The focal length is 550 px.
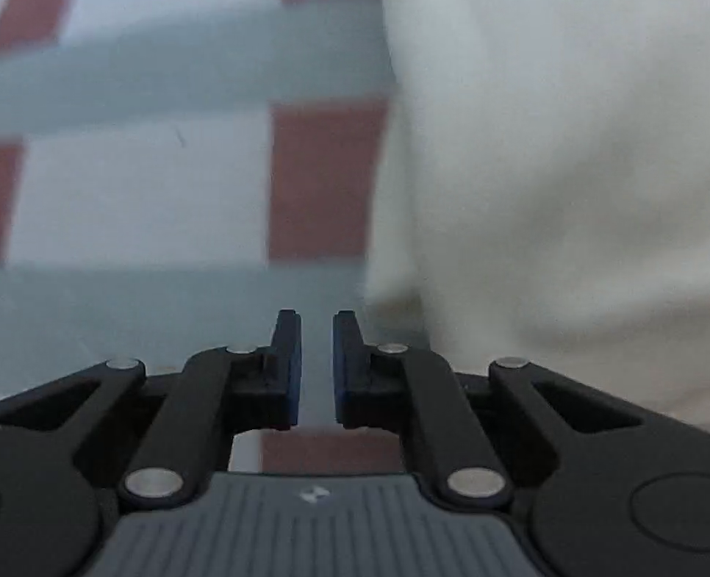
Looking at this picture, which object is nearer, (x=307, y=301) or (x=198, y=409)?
(x=198, y=409)

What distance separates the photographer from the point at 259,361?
102mm

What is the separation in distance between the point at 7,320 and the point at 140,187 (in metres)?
0.09

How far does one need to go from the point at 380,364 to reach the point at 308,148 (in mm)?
127

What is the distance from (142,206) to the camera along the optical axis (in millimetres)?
212

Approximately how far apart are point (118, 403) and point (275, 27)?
0.20 meters

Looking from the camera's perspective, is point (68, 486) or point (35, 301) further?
point (35, 301)

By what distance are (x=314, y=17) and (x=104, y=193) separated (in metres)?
0.12

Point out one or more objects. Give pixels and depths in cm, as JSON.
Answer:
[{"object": "table", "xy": [84, 182], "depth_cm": 21.6}]

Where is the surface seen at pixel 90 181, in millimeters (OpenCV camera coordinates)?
(-115, -44, 216)

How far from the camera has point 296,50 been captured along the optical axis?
0.22m

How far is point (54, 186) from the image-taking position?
0.22 metres

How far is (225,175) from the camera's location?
21.1cm

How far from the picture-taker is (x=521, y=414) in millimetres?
85

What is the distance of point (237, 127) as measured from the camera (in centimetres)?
21.6

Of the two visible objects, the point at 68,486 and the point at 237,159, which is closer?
the point at 68,486

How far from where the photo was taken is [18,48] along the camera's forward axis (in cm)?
23.5

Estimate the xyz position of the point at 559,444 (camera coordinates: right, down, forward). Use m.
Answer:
(0.030, 0.023, 0.074)
